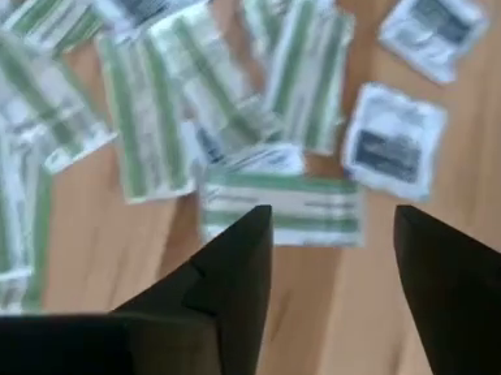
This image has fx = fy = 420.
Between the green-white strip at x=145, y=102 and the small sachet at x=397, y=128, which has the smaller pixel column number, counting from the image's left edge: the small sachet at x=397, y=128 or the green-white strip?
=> the green-white strip
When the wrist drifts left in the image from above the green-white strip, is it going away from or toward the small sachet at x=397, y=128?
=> away from
